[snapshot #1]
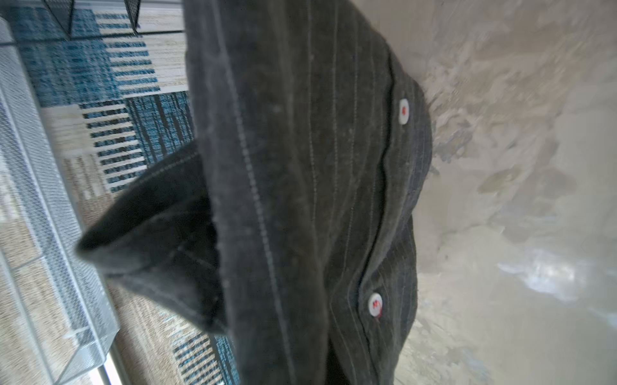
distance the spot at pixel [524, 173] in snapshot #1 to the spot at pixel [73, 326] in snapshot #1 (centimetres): 55.8
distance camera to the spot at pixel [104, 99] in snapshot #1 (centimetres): 36.2
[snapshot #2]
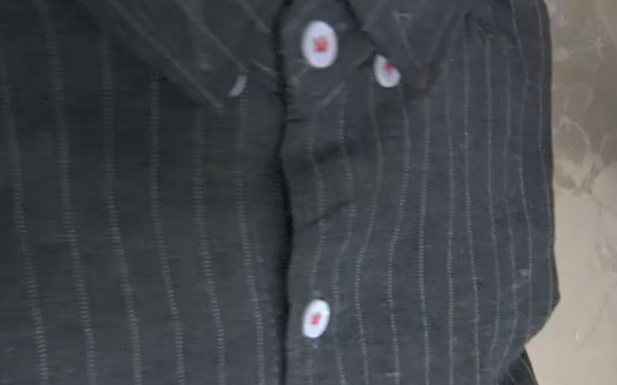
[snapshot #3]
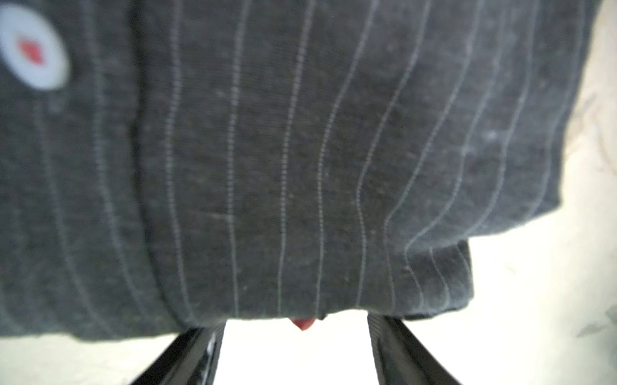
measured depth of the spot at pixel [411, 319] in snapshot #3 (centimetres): 7.4
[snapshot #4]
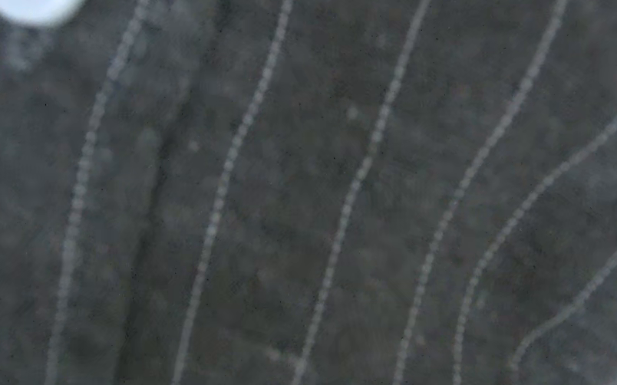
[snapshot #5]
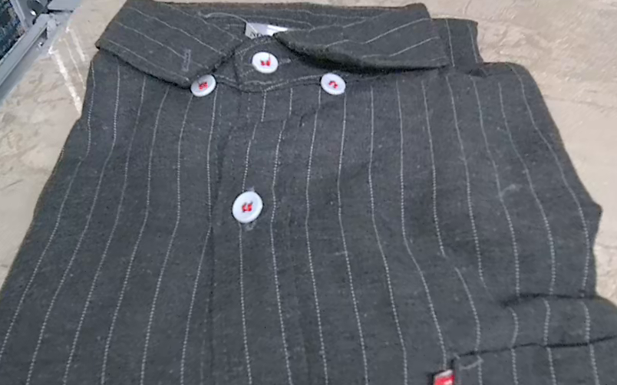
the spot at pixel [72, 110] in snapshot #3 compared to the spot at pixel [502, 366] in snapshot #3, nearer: spot at pixel [72, 110] in snapshot #3
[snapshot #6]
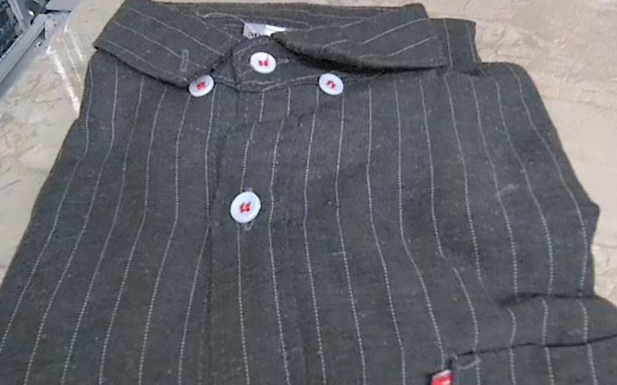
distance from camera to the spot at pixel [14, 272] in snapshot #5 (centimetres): 18.2
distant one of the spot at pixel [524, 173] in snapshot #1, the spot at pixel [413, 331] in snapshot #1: spot at pixel [413, 331] in snapshot #1
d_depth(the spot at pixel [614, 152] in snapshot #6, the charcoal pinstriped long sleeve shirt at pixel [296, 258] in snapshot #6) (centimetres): 8.8
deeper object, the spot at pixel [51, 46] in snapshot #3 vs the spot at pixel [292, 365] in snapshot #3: spot at pixel [292, 365] in snapshot #3
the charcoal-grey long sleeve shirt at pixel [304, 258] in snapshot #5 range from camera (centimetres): 17.2
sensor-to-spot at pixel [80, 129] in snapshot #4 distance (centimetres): 4.9
